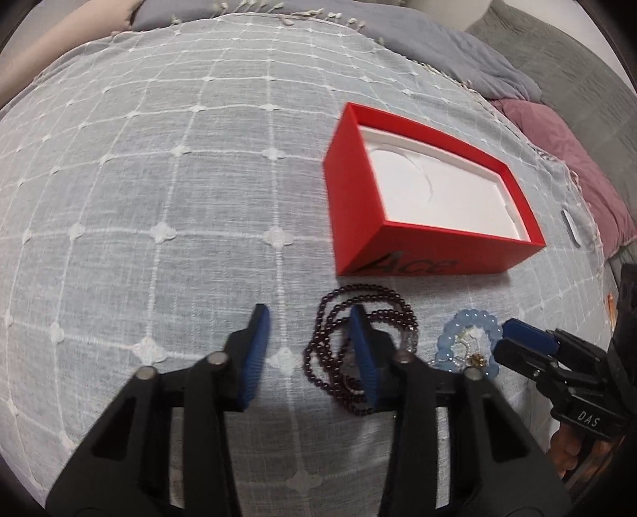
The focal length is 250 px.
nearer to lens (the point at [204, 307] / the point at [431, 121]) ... The point at [204, 307].
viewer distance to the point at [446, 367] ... 13 cm.
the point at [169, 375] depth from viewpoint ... 7 cm.
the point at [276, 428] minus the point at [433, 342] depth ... -4 cm.
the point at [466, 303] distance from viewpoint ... 15 cm.
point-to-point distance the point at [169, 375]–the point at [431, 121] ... 38 cm.
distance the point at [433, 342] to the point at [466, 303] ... 5 cm.
